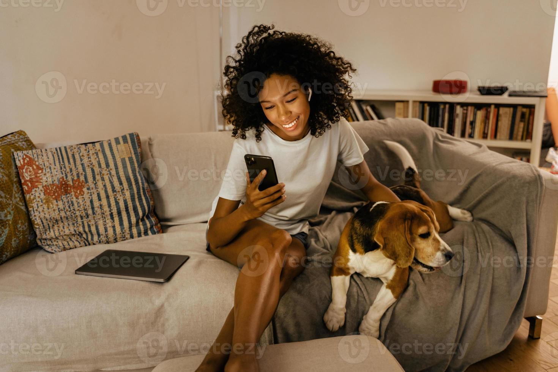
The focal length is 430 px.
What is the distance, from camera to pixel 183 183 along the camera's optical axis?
6.19 feet

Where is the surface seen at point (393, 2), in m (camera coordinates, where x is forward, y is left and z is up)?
(3.47, -0.92, 1.47)

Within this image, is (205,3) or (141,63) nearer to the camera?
(141,63)

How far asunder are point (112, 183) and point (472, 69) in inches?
114

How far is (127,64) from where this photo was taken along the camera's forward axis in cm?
260

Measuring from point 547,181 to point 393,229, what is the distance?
0.65 m

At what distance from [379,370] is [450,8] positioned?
312cm

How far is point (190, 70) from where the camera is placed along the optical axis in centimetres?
324

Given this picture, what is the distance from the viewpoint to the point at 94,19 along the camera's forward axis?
91.2 inches

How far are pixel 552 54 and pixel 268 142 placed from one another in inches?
140

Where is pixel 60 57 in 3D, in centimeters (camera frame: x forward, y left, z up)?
(214, 108, 64)

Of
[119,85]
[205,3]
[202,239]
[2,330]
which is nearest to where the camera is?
[2,330]

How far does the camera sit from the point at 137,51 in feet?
8.82

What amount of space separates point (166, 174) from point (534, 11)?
293 centimetres

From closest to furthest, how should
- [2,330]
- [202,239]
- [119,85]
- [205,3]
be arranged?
[2,330] → [202,239] → [119,85] → [205,3]

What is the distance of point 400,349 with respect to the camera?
1446 mm

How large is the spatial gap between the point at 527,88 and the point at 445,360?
262 cm

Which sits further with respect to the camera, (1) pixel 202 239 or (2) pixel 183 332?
(1) pixel 202 239

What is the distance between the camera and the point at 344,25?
3629mm

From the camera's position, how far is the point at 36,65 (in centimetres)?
202

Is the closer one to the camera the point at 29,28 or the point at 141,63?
the point at 29,28

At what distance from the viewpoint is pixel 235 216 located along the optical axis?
135 cm

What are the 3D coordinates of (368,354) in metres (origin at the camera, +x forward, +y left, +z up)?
(1.07, -0.22, -0.42)
